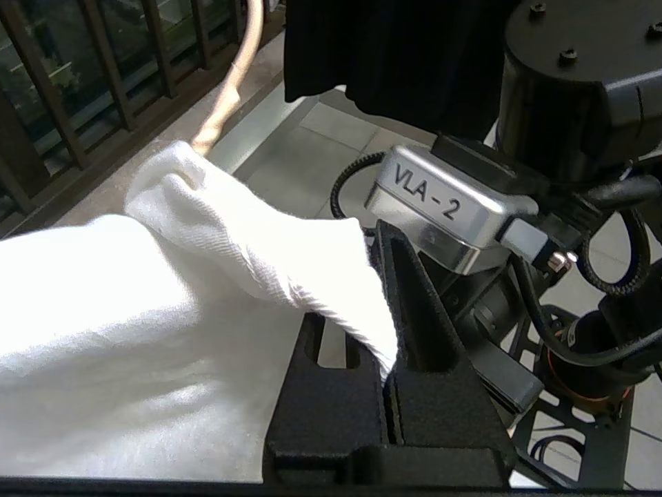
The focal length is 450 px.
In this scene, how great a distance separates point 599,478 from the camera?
503mm

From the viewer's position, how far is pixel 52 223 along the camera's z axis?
2.675 feet

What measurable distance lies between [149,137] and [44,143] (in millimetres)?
215

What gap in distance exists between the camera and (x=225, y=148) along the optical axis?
1.137m

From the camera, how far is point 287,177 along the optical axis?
1.307m

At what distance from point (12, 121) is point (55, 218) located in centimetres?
18.6

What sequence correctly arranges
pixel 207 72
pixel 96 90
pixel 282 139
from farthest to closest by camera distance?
pixel 282 139, pixel 207 72, pixel 96 90

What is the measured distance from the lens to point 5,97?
0.677 m

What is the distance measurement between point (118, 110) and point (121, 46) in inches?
4.65

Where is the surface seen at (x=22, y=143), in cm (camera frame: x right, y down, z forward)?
(-51.5, -17.5, 73.3)

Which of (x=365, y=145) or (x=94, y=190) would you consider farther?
(x=365, y=145)

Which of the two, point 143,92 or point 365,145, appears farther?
point 365,145

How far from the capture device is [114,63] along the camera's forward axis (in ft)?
2.655

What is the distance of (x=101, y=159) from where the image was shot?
0.869 m

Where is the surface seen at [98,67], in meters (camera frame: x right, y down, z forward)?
(-0.432, -0.335, 0.820)

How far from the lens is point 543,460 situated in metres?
0.523

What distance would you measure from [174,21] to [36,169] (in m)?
0.425

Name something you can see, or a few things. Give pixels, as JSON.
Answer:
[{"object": "black garment", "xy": [394, 56]}]
